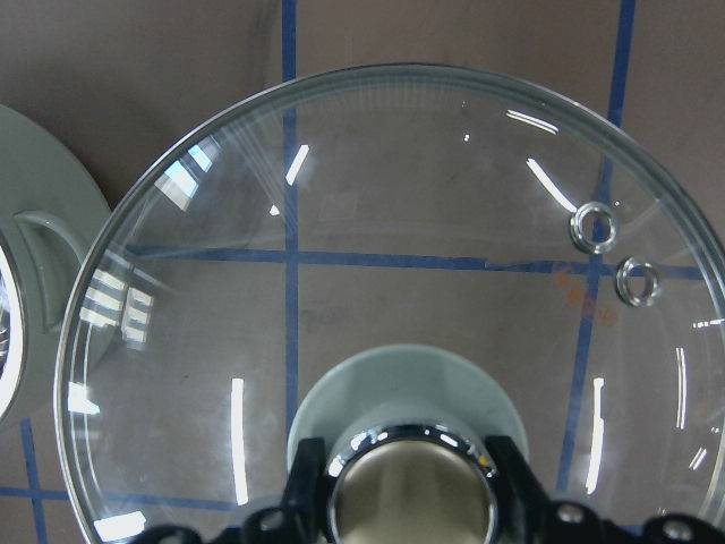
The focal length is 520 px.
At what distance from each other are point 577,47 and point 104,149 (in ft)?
1.179

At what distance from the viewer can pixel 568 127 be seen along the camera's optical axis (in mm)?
174

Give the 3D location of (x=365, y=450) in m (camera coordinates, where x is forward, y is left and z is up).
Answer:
(0.125, 0.001, -0.044)

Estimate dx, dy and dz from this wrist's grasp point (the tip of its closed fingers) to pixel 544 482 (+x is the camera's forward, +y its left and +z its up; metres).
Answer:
(0.247, -0.125, -0.106)

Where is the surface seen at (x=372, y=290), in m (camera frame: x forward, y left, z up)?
(0.388, -0.002, -0.016)

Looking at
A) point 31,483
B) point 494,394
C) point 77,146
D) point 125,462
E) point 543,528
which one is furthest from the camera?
point 31,483

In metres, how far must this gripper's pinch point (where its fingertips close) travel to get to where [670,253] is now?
0.114

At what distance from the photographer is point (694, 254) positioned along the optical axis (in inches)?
6.82

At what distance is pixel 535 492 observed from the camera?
12.2 centimetres

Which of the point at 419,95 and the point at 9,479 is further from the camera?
the point at 9,479

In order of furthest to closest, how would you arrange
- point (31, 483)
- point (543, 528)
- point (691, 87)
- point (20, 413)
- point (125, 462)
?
point (31, 483), point (691, 87), point (20, 413), point (125, 462), point (543, 528)

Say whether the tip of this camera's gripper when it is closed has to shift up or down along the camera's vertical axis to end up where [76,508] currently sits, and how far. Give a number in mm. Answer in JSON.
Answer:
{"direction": "down", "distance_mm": 22}

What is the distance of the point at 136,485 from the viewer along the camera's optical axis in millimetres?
193

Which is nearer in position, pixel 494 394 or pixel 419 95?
pixel 494 394

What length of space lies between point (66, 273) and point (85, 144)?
0.134m

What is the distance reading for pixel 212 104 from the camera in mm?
392

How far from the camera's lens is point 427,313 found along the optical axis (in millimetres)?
399

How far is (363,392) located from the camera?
13.7 centimetres

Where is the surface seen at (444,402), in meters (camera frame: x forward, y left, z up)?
(0.135, -0.019, -0.035)

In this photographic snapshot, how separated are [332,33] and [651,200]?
276mm

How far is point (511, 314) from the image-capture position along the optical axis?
1.356ft

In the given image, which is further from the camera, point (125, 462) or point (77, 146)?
point (77, 146)

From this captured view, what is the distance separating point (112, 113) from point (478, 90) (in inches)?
12.99

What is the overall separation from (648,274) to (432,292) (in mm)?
196

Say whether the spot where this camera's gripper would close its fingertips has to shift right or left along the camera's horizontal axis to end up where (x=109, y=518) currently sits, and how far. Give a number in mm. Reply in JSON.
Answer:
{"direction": "left", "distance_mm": 103}

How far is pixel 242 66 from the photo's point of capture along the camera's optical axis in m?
0.384

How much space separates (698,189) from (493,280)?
0.168 meters
